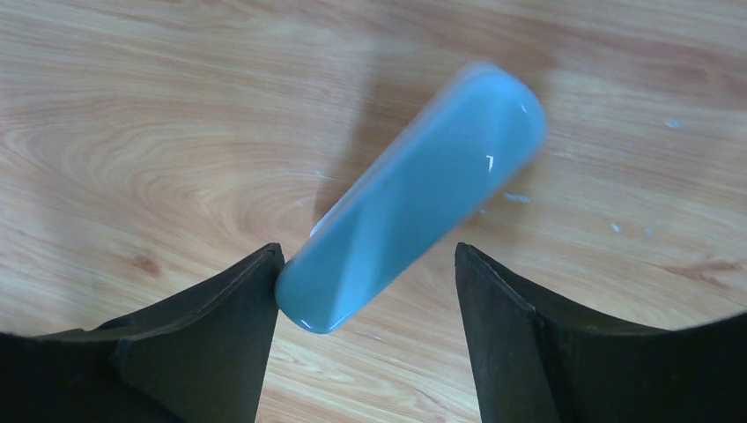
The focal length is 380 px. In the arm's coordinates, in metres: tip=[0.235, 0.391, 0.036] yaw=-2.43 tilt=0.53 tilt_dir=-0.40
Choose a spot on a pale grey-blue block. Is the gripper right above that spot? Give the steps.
Pale grey-blue block: pixel (414, 194)
Where the gripper would land: (354, 255)
Gap right in the image ≈ 0.026 m
Gap up in the image ≈ 0.035 m
Image right, in the arm's axes = (cos(yaw), sin(yaw)) = (cos(-2.43), sin(-2.43)) = (-0.757, -0.653)
Image up, in the arm's axes = (-sin(yaw), cos(yaw)) = (0.653, -0.757)
Move = gap right × image right + gap up × image up = 0.026 × (-0.757, -0.653) + 0.035 × (0.653, -0.757) = (0.003, -0.043) m
New position = tip + move = (0.235, 0.391) + (0.003, -0.043) = (0.238, 0.348) m
Length of the move = √(0.003² + (-0.043)²) = 0.043 m
Lined up (within 0.02 m)? 0.043 ≥ 0.02, so no
